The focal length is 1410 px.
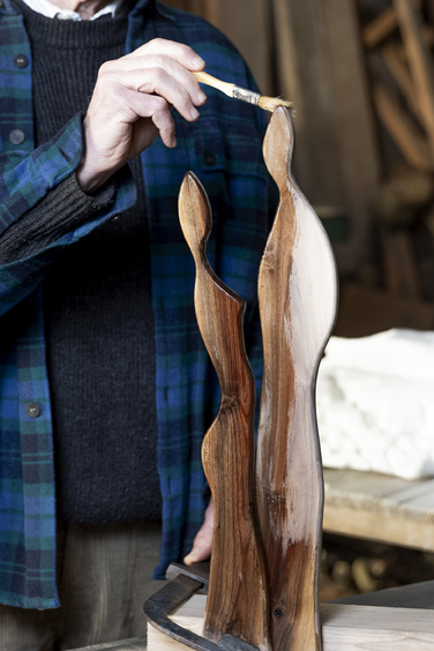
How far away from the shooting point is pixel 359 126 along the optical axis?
506 cm

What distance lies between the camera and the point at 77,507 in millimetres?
1564

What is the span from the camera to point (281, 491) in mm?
1224

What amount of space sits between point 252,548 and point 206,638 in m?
0.09

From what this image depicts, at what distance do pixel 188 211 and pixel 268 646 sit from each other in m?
0.37

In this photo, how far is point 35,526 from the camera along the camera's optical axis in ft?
5.00

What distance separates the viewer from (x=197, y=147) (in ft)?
5.33

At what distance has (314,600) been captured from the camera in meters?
1.22

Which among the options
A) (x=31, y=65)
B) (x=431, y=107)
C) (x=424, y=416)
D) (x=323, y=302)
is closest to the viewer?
(x=323, y=302)

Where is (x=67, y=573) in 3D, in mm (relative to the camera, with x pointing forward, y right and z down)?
(1632, -171, 281)

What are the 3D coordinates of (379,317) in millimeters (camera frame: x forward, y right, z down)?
(4979, 568, -28)

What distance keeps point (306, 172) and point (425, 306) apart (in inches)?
25.6

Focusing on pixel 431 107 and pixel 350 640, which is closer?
pixel 350 640

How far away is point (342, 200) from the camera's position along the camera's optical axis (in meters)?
5.07

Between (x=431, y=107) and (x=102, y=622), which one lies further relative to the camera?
(x=431, y=107)

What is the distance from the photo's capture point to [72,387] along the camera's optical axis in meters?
1.55

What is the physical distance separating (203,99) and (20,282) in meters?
0.26

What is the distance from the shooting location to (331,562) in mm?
3090

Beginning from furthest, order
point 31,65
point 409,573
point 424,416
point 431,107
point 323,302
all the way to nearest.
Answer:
point 431,107 → point 409,573 → point 424,416 → point 31,65 → point 323,302

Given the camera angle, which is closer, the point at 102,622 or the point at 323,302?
the point at 323,302

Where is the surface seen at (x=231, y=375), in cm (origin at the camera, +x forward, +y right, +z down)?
(120, 1, 4)

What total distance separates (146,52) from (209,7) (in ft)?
13.2

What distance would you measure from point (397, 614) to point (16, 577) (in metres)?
0.46
